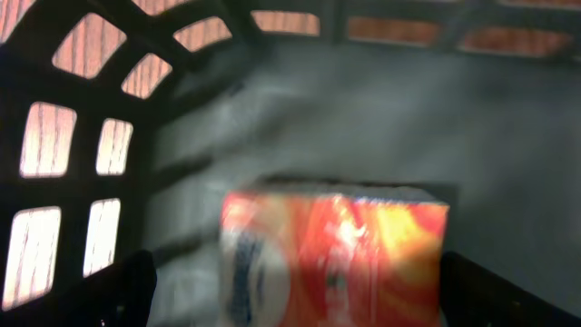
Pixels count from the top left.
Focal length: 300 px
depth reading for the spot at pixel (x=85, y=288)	6.8 cm
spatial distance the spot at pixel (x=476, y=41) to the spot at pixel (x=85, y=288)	12.5 cm
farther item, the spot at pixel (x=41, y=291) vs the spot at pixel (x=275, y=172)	The spot at pixel (x=275, y=172)
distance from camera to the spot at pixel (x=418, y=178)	11.6 cm
